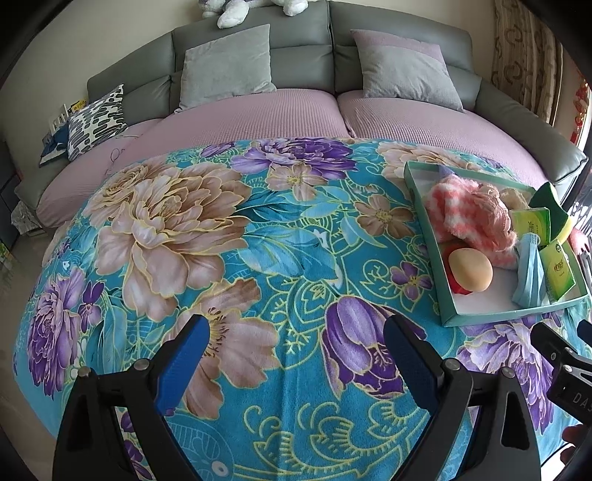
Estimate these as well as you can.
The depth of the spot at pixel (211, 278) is 21.9 cm.
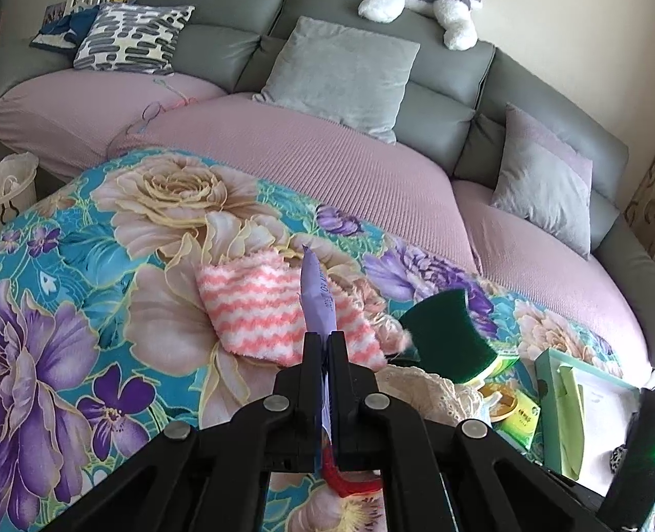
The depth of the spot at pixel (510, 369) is 33.3 cm.
